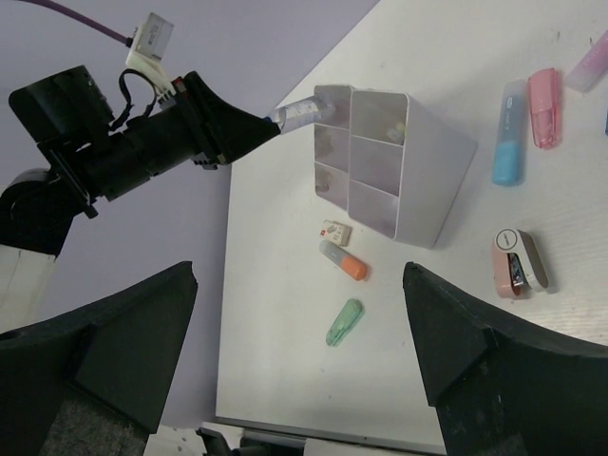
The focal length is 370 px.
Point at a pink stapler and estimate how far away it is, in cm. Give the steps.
Pixel: (518, 266)
Edge pixels: (503, 229), (525, 294)
Apparent size = √((525 - 503)² + (294 - 229)²) = 69 px
True size ≈ 6.7 cm
Depth = focal length · true size / apparent size = 370 · 6.7 / 69 = 35.9 cm
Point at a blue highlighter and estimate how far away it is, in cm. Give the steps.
Pixel: (509, 144)
Edge pixels: (498, 131), (521, 133)
Apparent size = √((521 - 498)² + (133 - 131)²) = 23 px
True size ≈ 2.3 cm
Depth = focal length · true size / apparent size = 370 · 2.3 / 23 = 37.0 cm
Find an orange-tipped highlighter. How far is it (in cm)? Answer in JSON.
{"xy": [353, 266], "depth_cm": 54.3}
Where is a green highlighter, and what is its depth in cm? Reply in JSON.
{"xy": [353, 311], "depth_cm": 53.1}
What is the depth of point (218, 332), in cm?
94.1
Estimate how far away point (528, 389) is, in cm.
6.3
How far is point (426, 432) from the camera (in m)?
0.41
